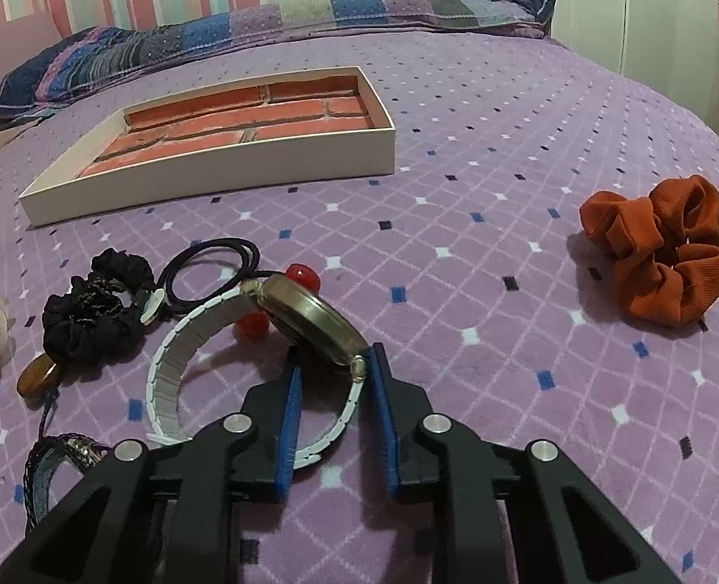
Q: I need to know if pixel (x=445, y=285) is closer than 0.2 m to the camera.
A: Yes.
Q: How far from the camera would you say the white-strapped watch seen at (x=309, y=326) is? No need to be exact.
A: 0.11 m.
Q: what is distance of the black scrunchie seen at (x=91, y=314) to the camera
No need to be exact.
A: 0.13 m.
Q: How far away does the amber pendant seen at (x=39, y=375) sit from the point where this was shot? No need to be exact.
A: 0.11 m.
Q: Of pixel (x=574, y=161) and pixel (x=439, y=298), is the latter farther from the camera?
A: No.
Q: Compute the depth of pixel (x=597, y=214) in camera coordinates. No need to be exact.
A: 0.15 m.
